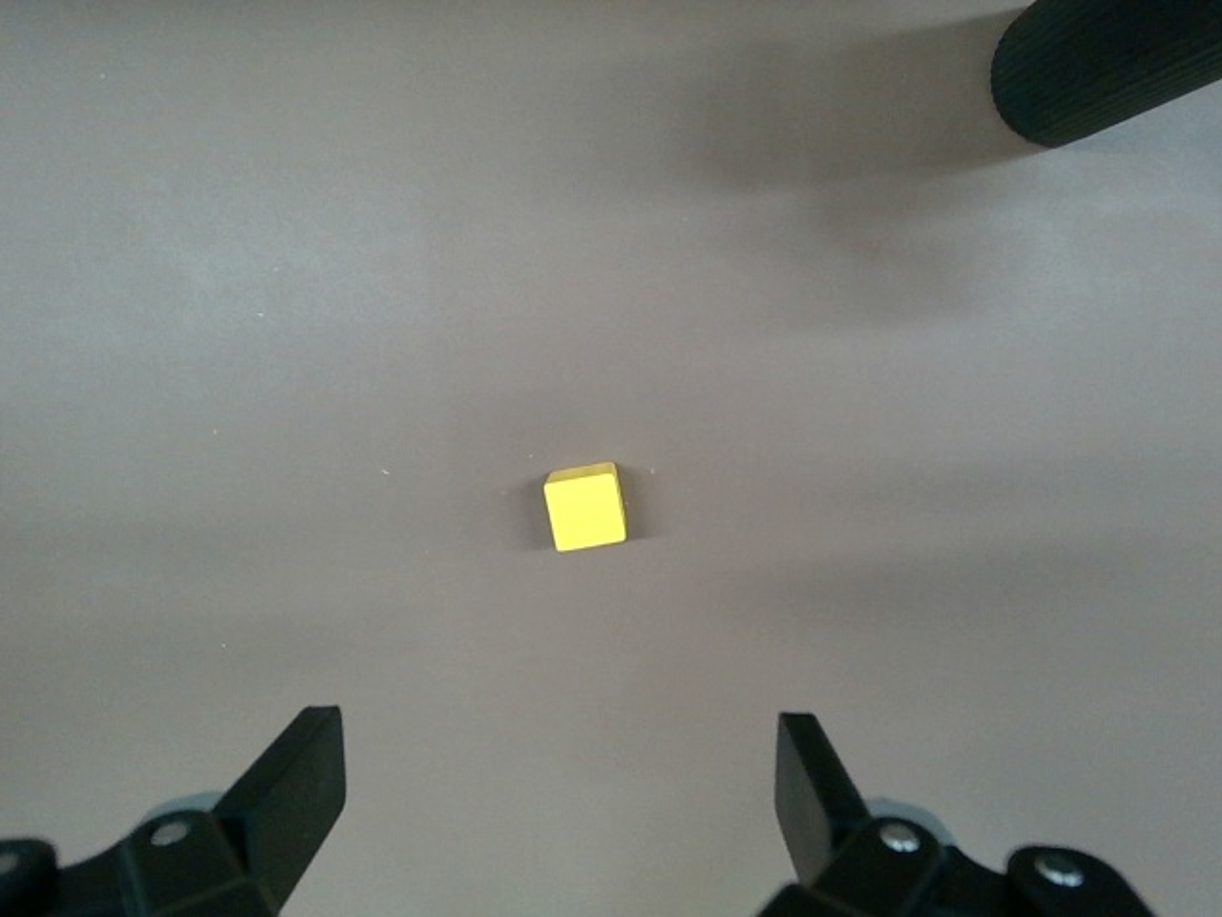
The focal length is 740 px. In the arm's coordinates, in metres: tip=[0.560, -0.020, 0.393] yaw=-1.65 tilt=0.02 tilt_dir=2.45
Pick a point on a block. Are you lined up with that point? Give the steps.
Block: at (585, 507)
Spot straight below the gripper: (601, 480)
Error right in the picture ≈ -0.012 m
Error up in the picture ≈ -0.018 m
Picture right, in the arm's axes = (cos(yaw), sin(yaw)) = (cos(-1.65), sin(-1.65)) = (-0.079, -0.997)
Picture up, in the arm's axes = (-sin(yaw), cos(yaw)) = (0.997, -0.079)
Move = error right × picture right + error up × picture up = -0.012 × (-0.079, -0.997) + (-0.018) × (0.997, -0.079) = (-0.017, 0.013) m
Goal = tip + move = (0.560, -0.020) + (-0.017, 0.013) = (0.543, -0.007) m
Length of the move = √((-0.017)² + 0.013²) = 0.021 m
Lined up (within 0.02 m)? 0.021 ≥ 0.02, so no
